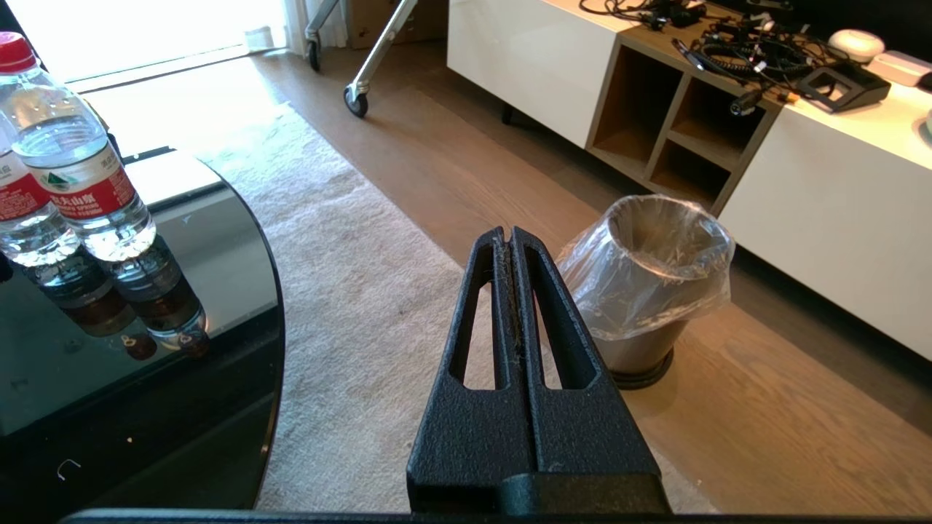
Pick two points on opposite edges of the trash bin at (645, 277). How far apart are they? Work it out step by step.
True size ~ 20.7 cm
Opposite edges: (596, 222), (686, 323)
Size in pixels = sqrt((686 - 596)**2 + (323 - 222)**2) = 135 px
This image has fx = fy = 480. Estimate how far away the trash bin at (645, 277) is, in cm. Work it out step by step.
Distance = focal length * true size / size in pixels = 480 * 20.7 / 135 = 73.6 cm
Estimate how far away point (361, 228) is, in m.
1.170
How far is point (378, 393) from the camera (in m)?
0.876
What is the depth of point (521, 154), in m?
1.433
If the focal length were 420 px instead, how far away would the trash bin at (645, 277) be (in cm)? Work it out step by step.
Distance = focal length * true size / size in pixels = 420 * 20.7 / 135 = 64.4 cm
